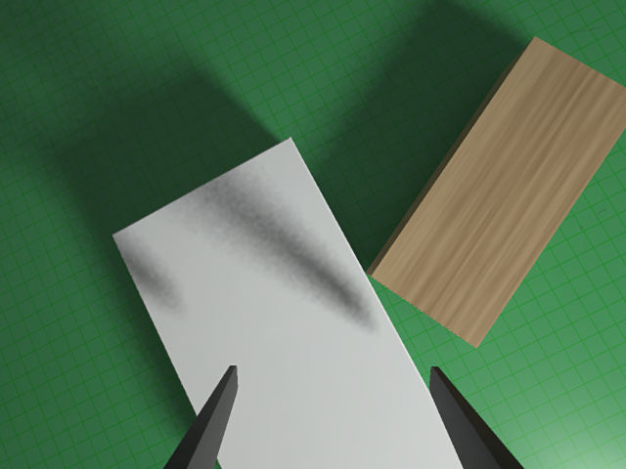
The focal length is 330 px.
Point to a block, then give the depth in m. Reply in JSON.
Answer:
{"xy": [503, 190], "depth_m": 0.150}

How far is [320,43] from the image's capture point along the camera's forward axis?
0.192 m

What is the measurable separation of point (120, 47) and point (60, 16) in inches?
1.85

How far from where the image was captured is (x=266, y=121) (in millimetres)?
191

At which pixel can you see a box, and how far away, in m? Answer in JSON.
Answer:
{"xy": [282, 324], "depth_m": 0.145}

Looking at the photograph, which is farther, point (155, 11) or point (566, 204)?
point (155, 11)

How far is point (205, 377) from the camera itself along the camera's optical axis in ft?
0.478

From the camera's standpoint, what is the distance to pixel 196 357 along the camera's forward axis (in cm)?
14.7

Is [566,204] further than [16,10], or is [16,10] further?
[16,10]

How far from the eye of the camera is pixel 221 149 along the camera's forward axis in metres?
0.192

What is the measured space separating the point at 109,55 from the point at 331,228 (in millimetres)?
181

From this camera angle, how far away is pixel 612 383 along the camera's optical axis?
169mm

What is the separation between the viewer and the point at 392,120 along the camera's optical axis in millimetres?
186

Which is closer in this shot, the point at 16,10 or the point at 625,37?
the point at 625,37

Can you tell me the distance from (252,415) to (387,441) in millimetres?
59

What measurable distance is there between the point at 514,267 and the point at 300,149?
125mm

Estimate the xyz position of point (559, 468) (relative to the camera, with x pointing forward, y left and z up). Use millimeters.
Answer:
(168, -127, -121)

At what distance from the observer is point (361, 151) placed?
7.33 inches

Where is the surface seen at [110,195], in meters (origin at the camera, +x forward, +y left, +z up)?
(0.195, 0.122, 0.023)
